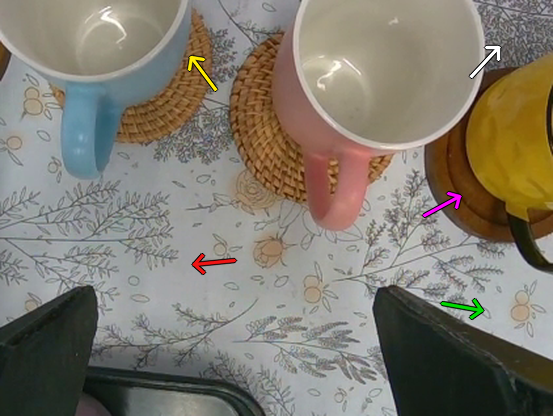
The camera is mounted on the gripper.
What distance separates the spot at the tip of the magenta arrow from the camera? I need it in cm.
32.5 centimetres
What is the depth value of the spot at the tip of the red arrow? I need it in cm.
30.7 centimetres
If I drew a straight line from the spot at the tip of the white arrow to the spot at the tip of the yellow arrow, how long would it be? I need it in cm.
19.6 centimetres
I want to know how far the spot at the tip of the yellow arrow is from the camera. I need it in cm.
30.3 centimetres
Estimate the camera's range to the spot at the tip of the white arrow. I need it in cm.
34.3 centimetres
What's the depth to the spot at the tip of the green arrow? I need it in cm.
33.7 centimetres
